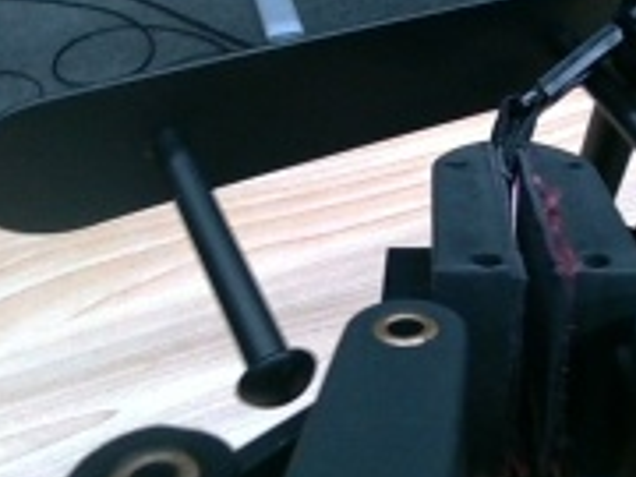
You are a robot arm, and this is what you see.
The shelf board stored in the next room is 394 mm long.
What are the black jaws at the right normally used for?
Gripping and holding objects
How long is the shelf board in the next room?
The shelf board is 394 mm long.
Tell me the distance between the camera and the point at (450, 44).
11.4 cm
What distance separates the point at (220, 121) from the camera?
10.9 cm
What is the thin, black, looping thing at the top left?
A cable or cord
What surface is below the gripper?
It is a light surface with a wood-grain pattern.
